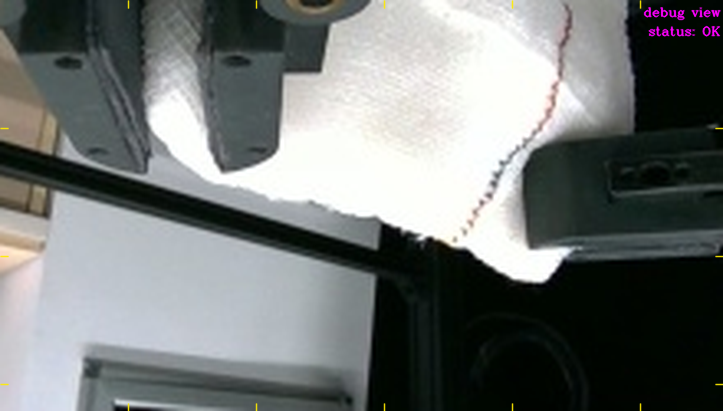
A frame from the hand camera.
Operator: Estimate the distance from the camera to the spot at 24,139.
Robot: Approximately 1.265 m.
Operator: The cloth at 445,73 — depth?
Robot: Approximately 0.157 m.
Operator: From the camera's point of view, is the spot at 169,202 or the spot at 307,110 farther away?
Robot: The spot at 169,202.
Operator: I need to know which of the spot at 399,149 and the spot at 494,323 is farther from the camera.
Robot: The spot at 494,323.
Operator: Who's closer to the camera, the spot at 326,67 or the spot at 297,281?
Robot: The spot at 326,67.
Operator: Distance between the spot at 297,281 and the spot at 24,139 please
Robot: Approximately 0.665 m.
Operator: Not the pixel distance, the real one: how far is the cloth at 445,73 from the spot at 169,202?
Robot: Approximately 0.960 m.
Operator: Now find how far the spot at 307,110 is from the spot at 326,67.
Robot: Approximately 0.010 m.
